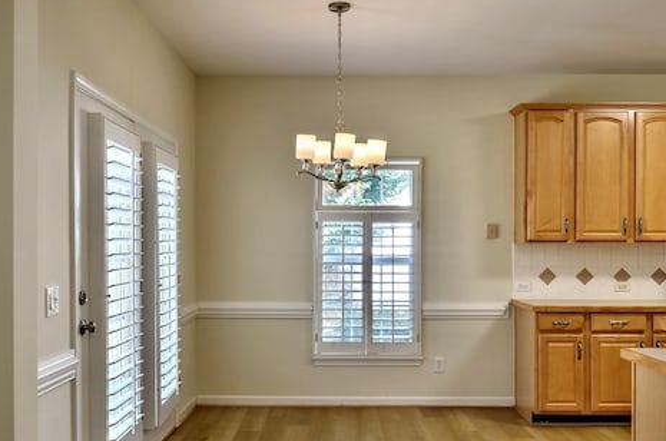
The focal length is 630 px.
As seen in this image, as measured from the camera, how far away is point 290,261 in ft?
17.8

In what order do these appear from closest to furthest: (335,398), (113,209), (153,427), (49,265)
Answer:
(49,265)
(113,209)
(153,427)
(335,398)

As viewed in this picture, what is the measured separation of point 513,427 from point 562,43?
2.86 metres

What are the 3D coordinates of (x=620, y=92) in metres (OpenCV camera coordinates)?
(2.45, -1.09, 5.46)

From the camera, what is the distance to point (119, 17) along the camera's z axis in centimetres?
353

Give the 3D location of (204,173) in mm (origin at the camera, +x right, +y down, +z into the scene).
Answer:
(-1109, -398, 5433)

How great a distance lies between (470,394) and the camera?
5389mm

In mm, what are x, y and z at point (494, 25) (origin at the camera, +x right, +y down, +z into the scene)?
(1051, -1269, 4176)

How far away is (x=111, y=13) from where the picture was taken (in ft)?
11.1

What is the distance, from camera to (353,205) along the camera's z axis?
537cm

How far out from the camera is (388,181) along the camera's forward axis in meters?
5.40

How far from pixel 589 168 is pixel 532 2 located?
5.80ft

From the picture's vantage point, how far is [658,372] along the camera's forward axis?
2573 millimetres

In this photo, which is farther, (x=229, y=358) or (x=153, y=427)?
(x=229, y=358)

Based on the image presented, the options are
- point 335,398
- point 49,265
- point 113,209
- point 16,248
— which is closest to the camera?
point 16,248

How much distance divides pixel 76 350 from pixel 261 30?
2.44 m

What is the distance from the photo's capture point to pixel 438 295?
5.41 metres

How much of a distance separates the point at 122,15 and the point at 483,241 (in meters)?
3.36

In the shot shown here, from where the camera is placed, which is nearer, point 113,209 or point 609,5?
point 113,209

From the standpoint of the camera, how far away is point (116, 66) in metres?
3.47

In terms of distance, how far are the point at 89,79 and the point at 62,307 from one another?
1.11 metres

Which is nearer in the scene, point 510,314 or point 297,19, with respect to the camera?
point 297,19

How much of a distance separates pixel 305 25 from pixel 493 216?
235 centimetres
